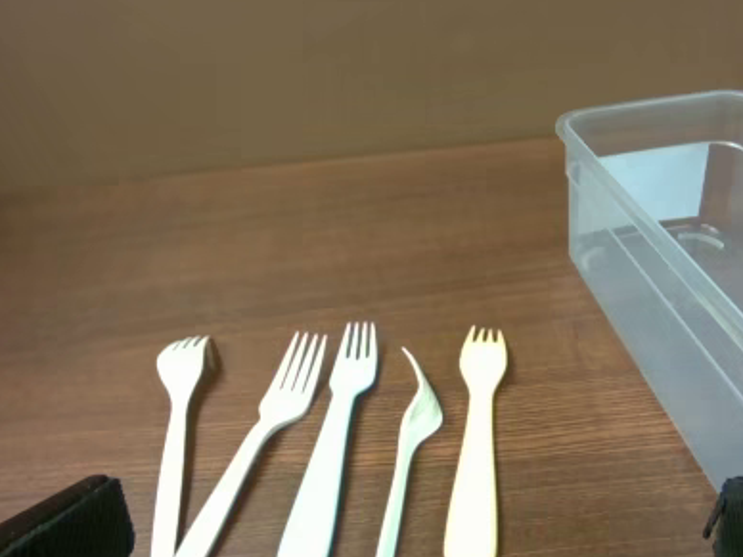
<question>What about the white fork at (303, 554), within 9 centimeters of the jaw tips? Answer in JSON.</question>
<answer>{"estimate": false}</answer>
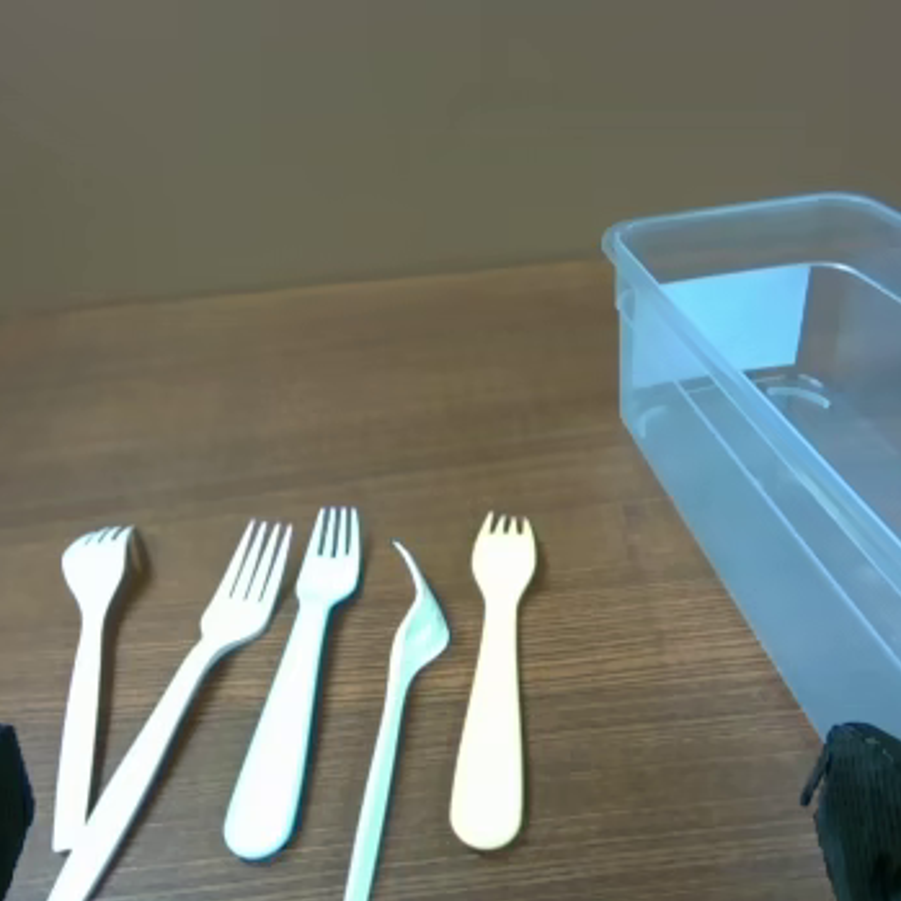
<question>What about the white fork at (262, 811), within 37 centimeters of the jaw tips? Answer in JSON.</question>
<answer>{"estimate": true}</answer>
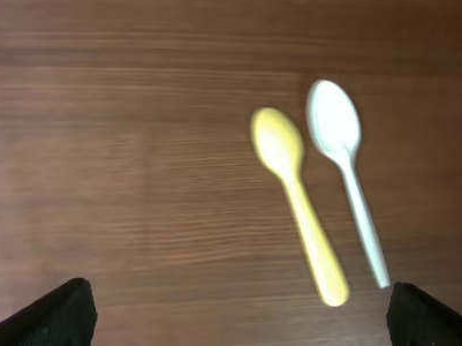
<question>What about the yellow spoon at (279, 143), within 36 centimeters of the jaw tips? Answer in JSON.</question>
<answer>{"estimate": true}</answer>
